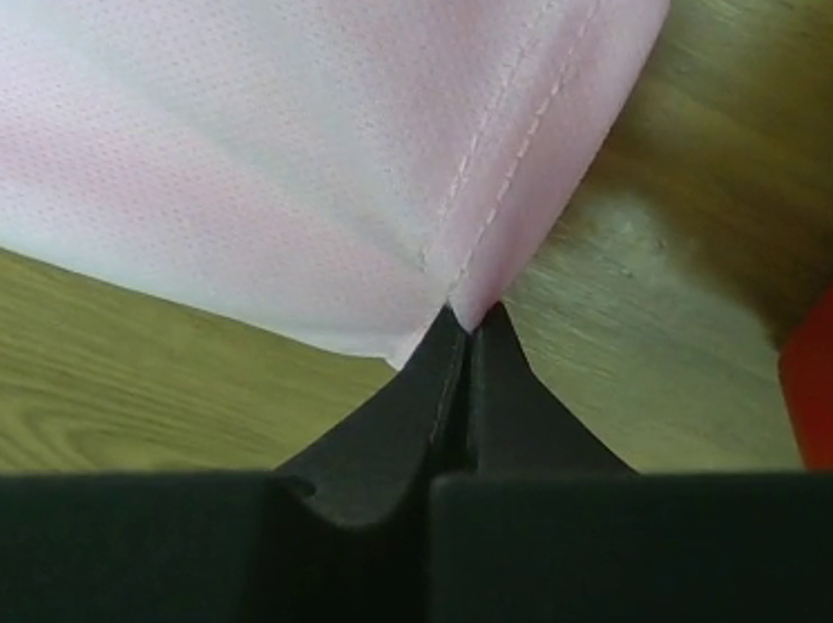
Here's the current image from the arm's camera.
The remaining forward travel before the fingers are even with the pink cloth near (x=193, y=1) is 38 millimeters.
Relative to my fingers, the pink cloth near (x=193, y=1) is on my left.
